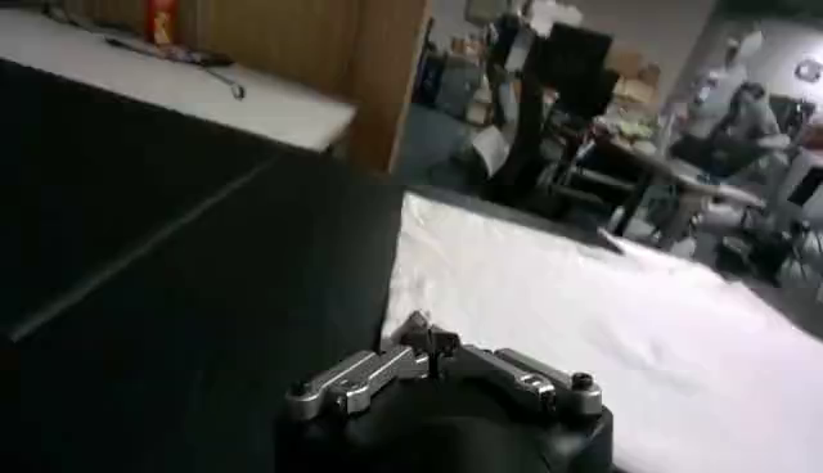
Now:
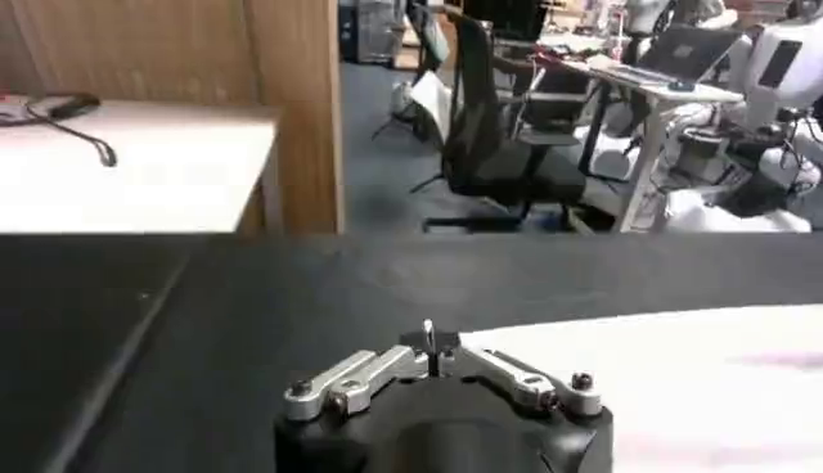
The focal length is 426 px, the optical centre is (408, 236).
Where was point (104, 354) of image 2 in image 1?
[236, 172]
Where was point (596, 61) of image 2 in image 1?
[641, 145]
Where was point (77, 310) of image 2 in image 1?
[222, 151]
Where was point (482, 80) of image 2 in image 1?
[534, 130]
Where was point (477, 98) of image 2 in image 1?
[527, 145]
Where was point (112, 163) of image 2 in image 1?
[240, 97]
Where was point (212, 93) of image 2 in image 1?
[317, 80]
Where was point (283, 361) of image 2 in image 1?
[337, 206]
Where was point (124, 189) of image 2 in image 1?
[248, 112]
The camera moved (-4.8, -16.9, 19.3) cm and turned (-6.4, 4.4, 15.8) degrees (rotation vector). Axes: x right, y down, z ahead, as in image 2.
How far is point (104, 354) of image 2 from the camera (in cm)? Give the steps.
Match in image 1: (236, 172)
Lens distortion: small
With the camera's turn undone = (236, 172) rotated by (6.4, -4.4, -15.8) degrees = (175, 177)
Parallax in y = 177 − 354 = -177 px
Pixels from centre = 177 − 236 = -59 px
Depth = (focal length × move down − pixels from centre × move ahead) / parallax = (426 × (-16.9) − (-59) × 19.3) / (-177) = (-7199.4 − (-1138.7)) / (-177) = -6060.7 / (-177) = 34.2 cm
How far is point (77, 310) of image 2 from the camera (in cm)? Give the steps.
Match in image 1: (222, 151)
Lens distortion: small
With the camera's turn undone = (222, 151) rotated by (6.4, -4.4, -15.8) degrees = (153, 159)
Parallax in y = 159 − 310 = -151 px
Pixels from centre = 159 − 236 = -77 px
Depth = (focal length × move down − pixels from centre × move ahead) / parallax = (426 × (-16.9) − (-77) × 19.3) / (-151) = (-7199.4 − (-1486.1)) / (-151) = -5713.3 / (-151) = 37.8 cm
